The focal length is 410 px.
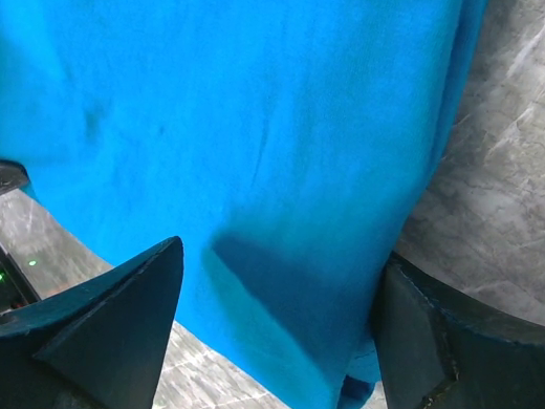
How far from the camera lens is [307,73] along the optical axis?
117mm

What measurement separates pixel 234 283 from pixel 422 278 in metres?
0.08

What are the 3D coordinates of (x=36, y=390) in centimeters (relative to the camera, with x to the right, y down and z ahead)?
(-3.7, 2.9, 6.6)

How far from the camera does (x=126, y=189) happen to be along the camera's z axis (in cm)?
20.1

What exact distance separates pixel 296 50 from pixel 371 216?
0.05 m

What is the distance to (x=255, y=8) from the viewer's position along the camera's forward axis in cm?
12.4

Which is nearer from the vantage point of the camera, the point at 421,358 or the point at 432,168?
the point at 421,358

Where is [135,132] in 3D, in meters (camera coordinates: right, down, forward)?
(-0.061, -0.032, 0.186)

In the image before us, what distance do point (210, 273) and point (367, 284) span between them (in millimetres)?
69

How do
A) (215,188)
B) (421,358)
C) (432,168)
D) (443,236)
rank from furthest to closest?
1. (215,188)
2. (443,236)
3. (432,168)
4. (421,358)

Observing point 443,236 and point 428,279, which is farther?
point 443,236

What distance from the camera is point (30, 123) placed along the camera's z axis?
0.24 meters

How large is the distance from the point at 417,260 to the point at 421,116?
5.7 cm

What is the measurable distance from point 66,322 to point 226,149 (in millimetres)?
86

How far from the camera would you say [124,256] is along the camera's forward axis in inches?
8.58

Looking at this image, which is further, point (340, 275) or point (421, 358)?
point (340, 275)

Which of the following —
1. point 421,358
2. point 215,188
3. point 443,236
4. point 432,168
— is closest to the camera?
point 421,358

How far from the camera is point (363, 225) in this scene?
0.389ft

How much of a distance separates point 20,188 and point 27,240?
23.7 cm

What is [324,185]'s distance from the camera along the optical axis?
4.85 inches

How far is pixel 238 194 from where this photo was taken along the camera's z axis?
0.491 ft

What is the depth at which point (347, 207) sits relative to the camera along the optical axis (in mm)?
120

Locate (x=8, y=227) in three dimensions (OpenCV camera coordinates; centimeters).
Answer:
(-32.8, 2.8, 52.1)
